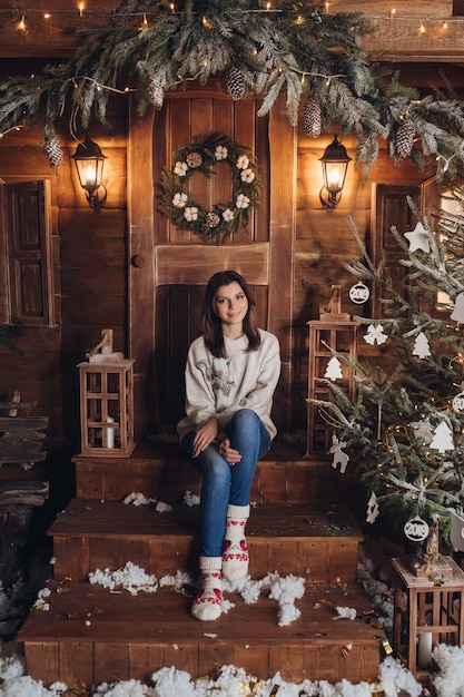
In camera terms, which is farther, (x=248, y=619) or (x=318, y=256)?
(x=318, y=256)

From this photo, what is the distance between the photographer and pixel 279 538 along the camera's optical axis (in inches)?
137

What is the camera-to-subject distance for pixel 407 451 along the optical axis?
331 centimetres

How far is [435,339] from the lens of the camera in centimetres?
446

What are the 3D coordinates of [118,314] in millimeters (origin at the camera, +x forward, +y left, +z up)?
(4629, 799, 239)

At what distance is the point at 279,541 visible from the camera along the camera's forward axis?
3492 mm

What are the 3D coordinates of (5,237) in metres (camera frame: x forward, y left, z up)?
(4.56, 1.57, 0.77)

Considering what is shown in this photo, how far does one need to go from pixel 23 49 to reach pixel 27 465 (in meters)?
2.58

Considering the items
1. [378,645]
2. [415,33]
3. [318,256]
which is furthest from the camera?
[318,256]

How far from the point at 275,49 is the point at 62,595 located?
9.60ft

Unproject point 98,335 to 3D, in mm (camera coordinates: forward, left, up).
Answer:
(4652, 945, 91)

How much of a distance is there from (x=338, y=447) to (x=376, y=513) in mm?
419

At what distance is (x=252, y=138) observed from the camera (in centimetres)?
447

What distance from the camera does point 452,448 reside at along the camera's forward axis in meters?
3.03

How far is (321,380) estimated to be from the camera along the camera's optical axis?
373 centimetres

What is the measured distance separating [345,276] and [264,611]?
7.56ft

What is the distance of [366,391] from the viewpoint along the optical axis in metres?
3.50

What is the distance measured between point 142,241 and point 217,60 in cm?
154

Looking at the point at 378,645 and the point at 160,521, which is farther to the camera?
the point at 160,521

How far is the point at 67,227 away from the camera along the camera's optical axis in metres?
4.58

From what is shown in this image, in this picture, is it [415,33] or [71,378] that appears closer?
[415,33]

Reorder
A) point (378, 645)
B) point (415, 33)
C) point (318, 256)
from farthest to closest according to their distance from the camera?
1. point (318, 256)
2. point (415, 33)
3. point (378, 645)

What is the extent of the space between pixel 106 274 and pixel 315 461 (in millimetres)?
1931
